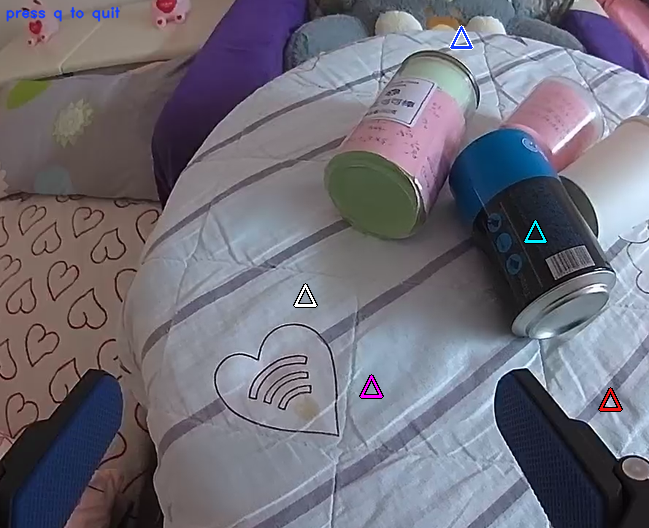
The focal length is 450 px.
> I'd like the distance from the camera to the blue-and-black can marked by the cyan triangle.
Its depth is about 211 millimeters.
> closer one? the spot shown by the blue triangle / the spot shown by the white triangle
The spot shown by the white triangle, I think.
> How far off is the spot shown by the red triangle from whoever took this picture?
About 209 millimeters from the camera.
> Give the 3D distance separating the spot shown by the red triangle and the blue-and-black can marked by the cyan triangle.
Around 108 millimeters, point to point.
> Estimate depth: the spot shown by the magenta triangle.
Somewhere near 225 millimeters.
